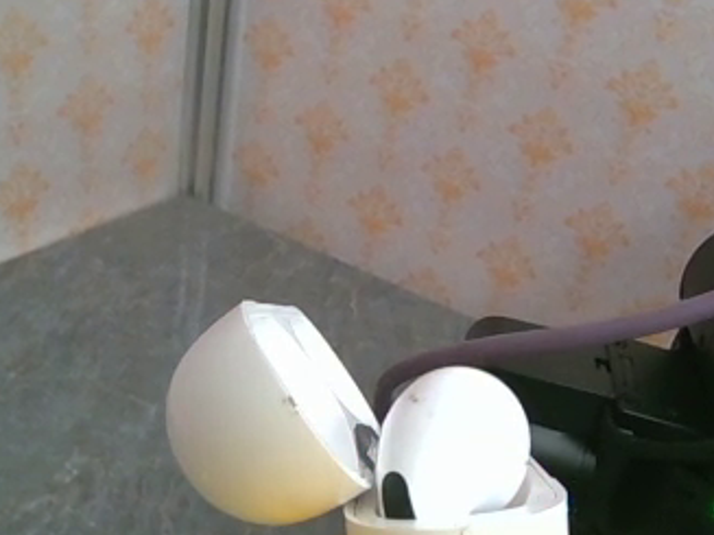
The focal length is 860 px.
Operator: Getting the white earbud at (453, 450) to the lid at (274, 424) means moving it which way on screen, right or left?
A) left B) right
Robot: A) left
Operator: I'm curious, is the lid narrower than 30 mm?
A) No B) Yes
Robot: B) Yes
